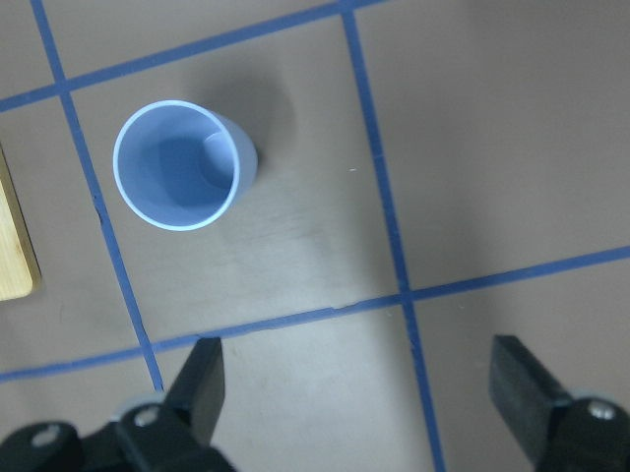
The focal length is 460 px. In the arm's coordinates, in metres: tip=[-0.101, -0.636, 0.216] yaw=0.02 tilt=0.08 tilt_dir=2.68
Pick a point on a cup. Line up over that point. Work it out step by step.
Cup: pixel (184, 162)
Where the gripper would land: (362, 233)
Error right in the image ≈ -0.141 m
Error up in the image ≈ 0.061 m
Image right, in the arm's axes = (cos(yaw), sin(yaw)) = (cos(0.02), sin(0.02)) = (1.000, 0.020)
Image up, in the arm's axes = (-sin(yaw), cos(yaw)) = (-0.020, 1.000)
Move = error right × image right + error up × image up = -0.141 × (1.000, 0.020) + 0.061 × (-0.020, 1.000) = (-0.142, 0.058) m
Target = tip + move = (-0.101, -0.636) + (-0.142, 0.058) = (-0.243, -0.578) m
Distance to move = √((-0.142)² + 0.058²) = 0.153 m
Lined up before the move (within 0.02 m)? 0.153 ≥ 0.02, so no
